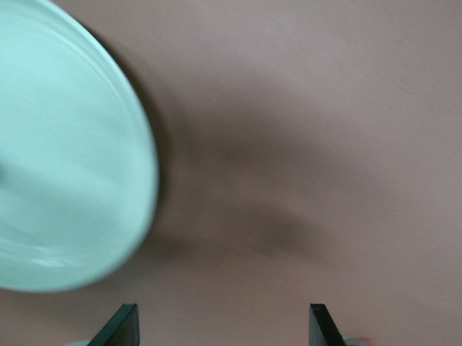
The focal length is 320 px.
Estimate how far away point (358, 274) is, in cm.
24.6
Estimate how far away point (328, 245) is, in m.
0.238
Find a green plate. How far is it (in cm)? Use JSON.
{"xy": [79, 240], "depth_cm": 23.4}
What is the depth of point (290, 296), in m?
0.256
